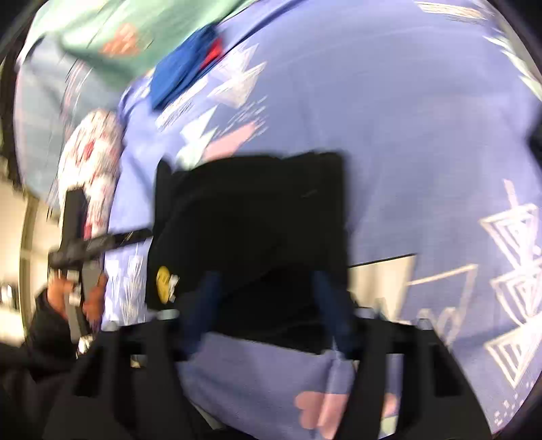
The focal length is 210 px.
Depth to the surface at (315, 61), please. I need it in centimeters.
22.8 cm.
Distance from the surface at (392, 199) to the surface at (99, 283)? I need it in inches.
14.9 in.
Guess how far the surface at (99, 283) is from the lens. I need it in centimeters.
22.0 cm.
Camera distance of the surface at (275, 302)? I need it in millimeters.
182 mm.
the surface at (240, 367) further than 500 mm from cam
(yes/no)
No.
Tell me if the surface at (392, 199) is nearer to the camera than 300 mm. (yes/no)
Yes.
